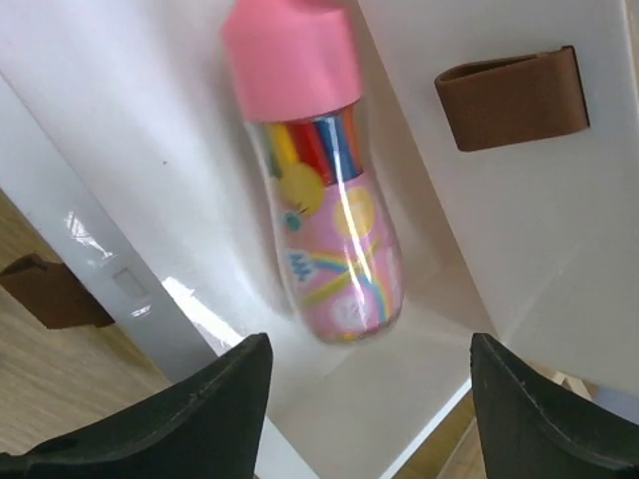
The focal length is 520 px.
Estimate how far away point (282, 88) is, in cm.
16.3
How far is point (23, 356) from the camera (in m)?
0.243
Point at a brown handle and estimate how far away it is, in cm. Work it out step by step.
Pixel: (513, 93)
Edge pixels: (445, 111), (582, 87)
Apparent size = √((582 - 445)² + (111 - 87)²) = 139 px
Actual size ≈ 3.5 cm
Depth = focal length × actual size / apparent size = 520 × 3.5 / 139 = 13.1 cm
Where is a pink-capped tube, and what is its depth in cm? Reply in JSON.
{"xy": [314, 207], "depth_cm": 18.4}
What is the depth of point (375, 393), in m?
0.232
